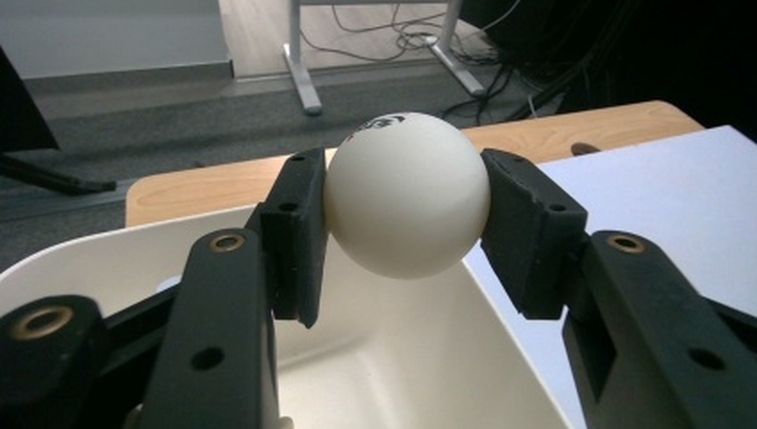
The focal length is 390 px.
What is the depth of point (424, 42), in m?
2.15
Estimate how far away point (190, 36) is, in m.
1.52
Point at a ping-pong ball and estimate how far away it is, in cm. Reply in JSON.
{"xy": [406, 188], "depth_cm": 9.6}
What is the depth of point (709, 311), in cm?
6.0
